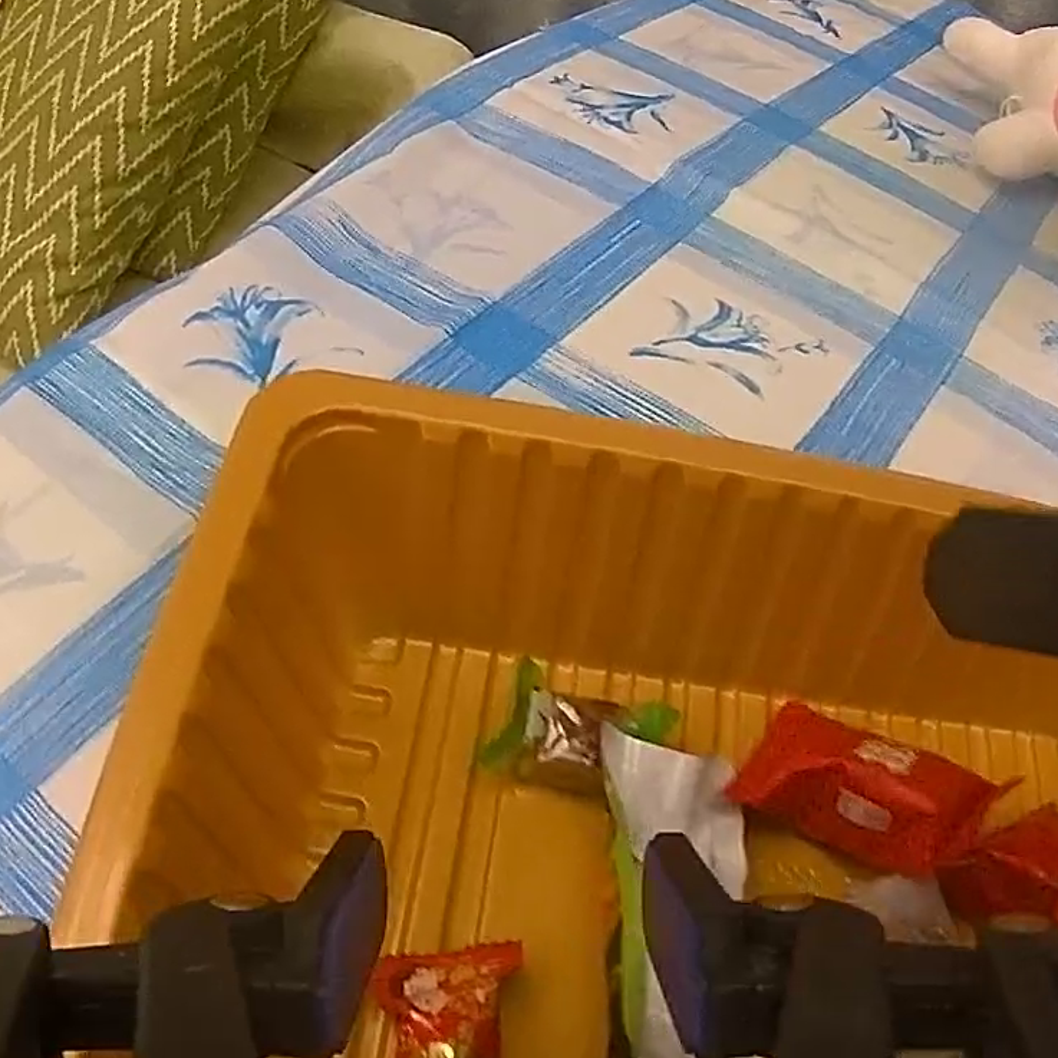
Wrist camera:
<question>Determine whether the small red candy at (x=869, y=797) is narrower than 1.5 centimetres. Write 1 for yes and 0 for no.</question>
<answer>0</answer>
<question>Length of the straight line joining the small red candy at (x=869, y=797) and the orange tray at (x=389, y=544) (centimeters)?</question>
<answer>13.2</answer>
